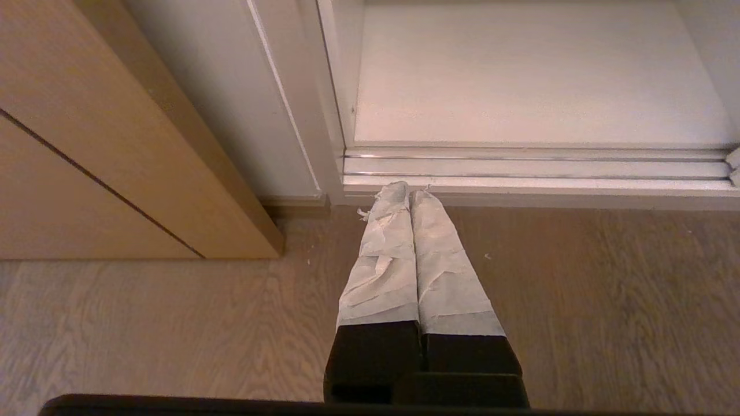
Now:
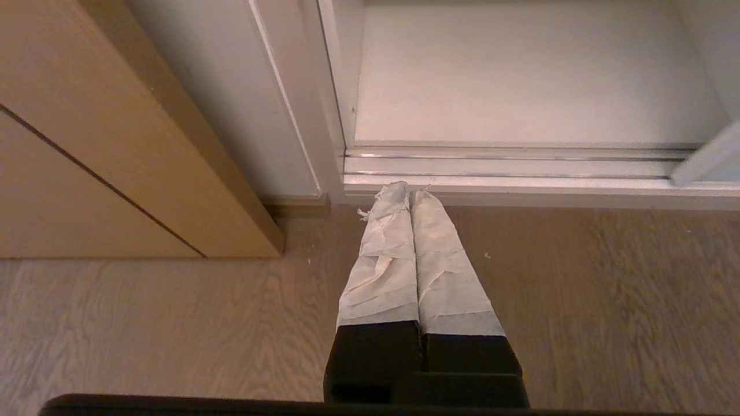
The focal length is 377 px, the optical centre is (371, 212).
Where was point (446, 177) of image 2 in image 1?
[446, 177]
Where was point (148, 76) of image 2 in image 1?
[146, 78]
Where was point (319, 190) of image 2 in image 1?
[318, 191]
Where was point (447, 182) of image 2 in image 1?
[447, 182]
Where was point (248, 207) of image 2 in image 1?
[247, 209]
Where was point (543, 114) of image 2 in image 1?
[544, 114]
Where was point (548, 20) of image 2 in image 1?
[548, 19]
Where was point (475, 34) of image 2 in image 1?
[475, 33]
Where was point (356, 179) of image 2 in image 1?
[356, 180]
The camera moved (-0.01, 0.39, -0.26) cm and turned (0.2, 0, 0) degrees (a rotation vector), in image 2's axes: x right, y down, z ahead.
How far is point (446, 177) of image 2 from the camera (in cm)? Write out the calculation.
Match in image 1: (446, 177)
Lens distortion: small
Without the rotation = (446, 177) rotated by (-0.2, 0, 0) degrees = (446, 178)
Parallax in y = 178 - 177 = 1 px, too small to triangulate
Depth ≈ 75.5 cm
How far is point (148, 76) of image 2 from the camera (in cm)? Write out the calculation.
Match in image 1: (146, 78)
Lens distortion: small
Without the rotation = (146, 78) rotated by (-0.2, 0, 0) degrees = (146, 79)
Parallax in y = 79 - 76 = 3 px, too small to triangulate
Depth ≈ 33.3 cm
